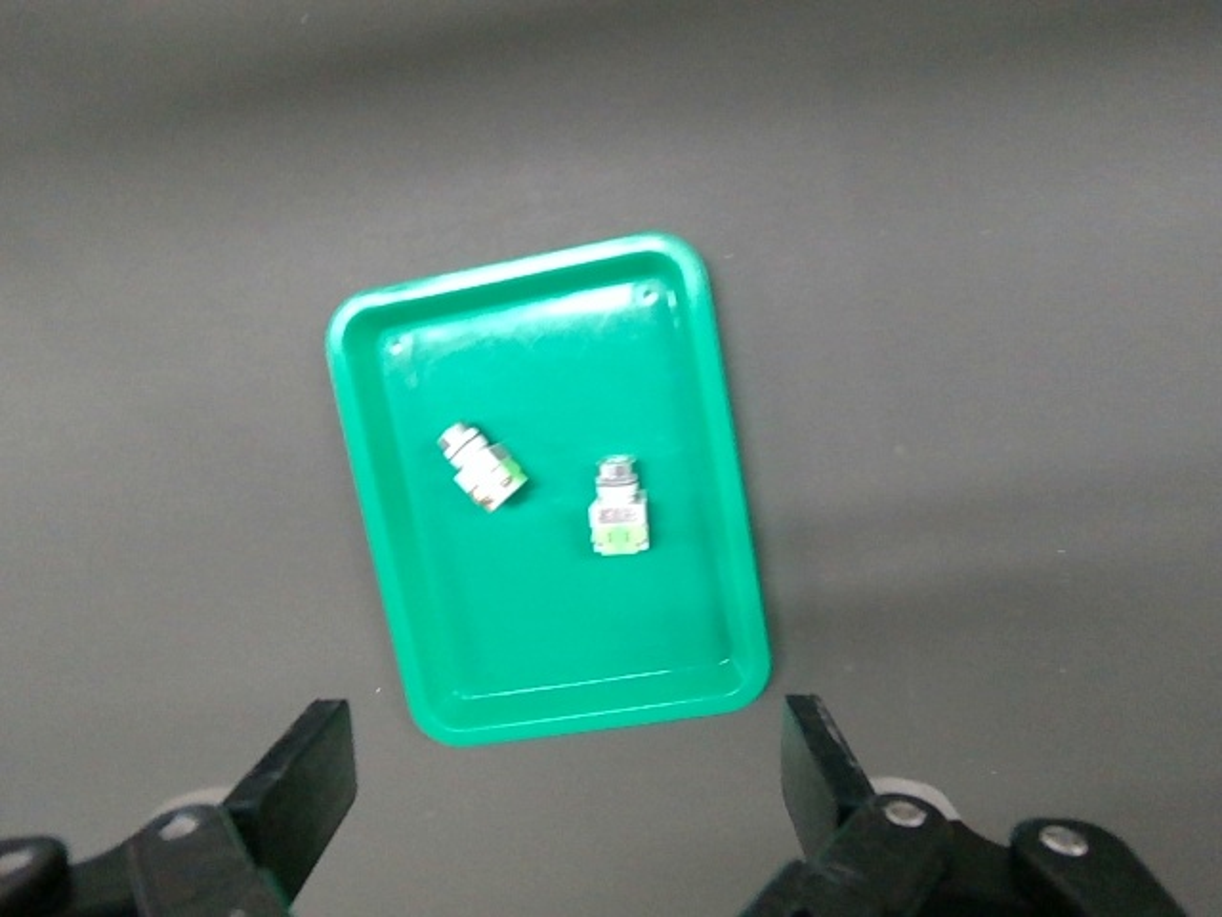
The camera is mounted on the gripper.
i need the depth for the green tray at (579,354)
Give it in cm. A rough figure will do. Answer in a sentence.
The depth of the green tray at (579,354) is 52 centimeters.
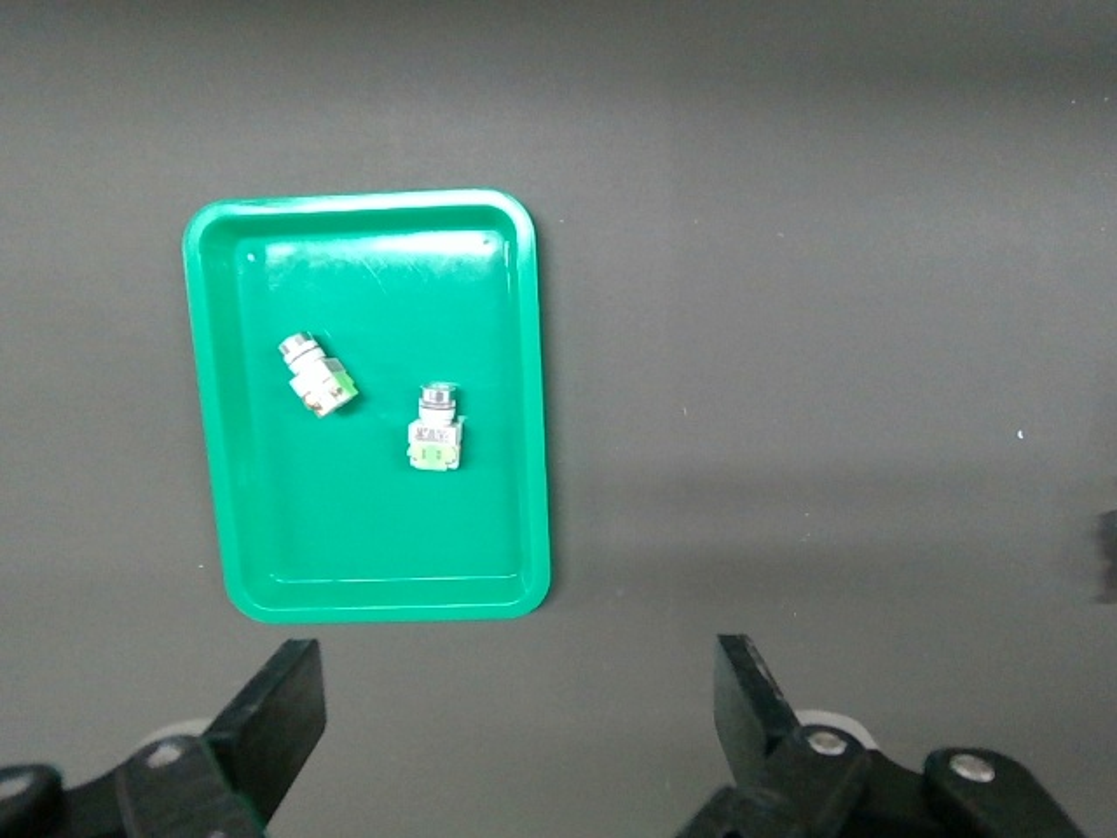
i need the depth for the green tray at (412,287)
Give it in cm. A rough figure will do. Answer in a sentence.
The depth of the green tray at (412,287) is 53 centimeters.
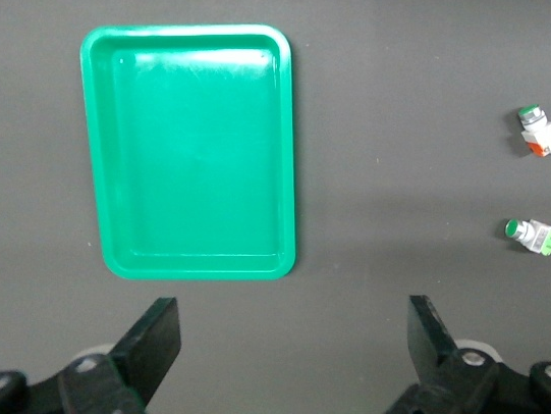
i need the depth for the green tray at (188,103)
Give it in cm. A rough figure will do. Answer in a sentence.
The depth of the green tray at (188,103) is 52 centimeters.
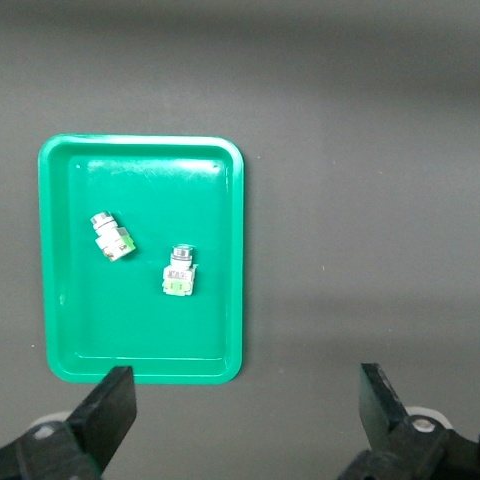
i need the depth for the green tray at (171,189)
Give it in cm. A rough figure will do. Answer in a sentence.
The depth of the green tray at (171,189) is 53 centimeters.
